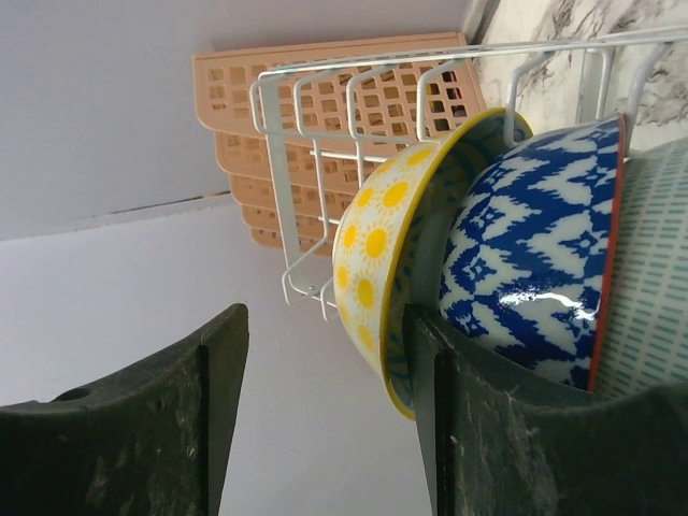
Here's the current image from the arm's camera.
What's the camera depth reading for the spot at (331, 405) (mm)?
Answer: 627
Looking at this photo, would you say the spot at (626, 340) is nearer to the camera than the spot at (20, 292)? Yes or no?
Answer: Yes.
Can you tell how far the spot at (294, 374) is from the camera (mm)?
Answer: 639
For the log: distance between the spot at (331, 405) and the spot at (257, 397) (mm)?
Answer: 111
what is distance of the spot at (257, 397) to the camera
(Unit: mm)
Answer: 627
